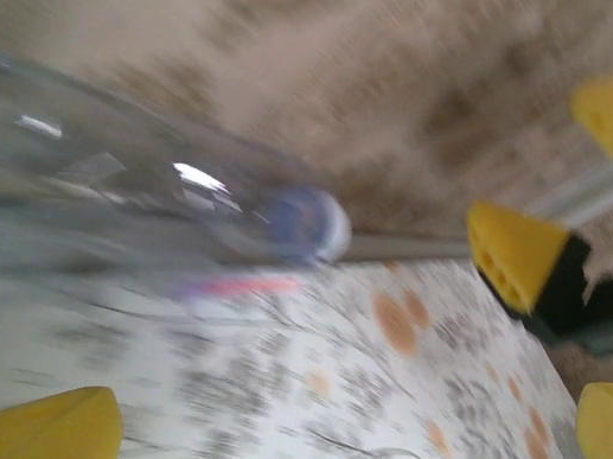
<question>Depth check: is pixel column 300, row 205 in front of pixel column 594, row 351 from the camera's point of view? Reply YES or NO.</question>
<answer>YES</answer>
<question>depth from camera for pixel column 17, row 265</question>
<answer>4.9 inches</answer>
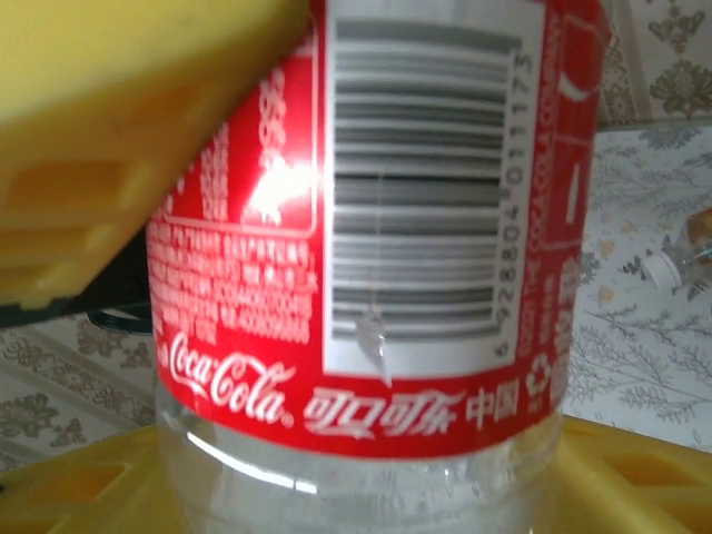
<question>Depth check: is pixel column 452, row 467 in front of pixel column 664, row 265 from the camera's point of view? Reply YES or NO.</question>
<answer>YES</answer>
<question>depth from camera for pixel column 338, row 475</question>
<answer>2.4 inches</answer>
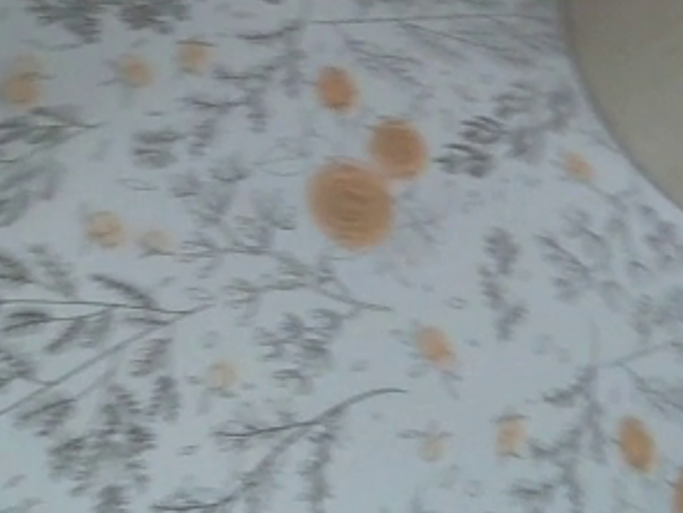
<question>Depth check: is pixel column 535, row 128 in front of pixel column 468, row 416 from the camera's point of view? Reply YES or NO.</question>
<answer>NO</answer>
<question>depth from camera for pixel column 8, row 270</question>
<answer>12.0 inches</answer>
